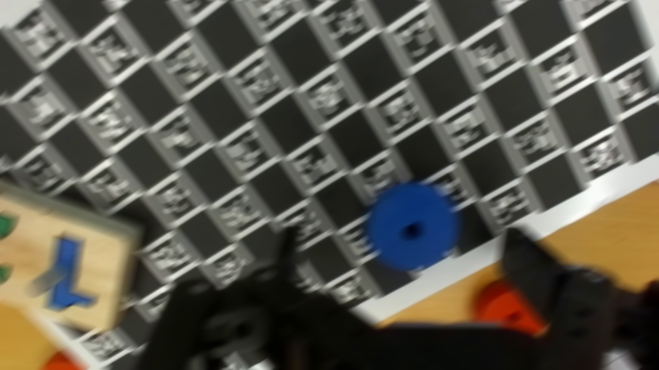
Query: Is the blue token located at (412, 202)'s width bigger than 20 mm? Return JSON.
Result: {"answer": true}
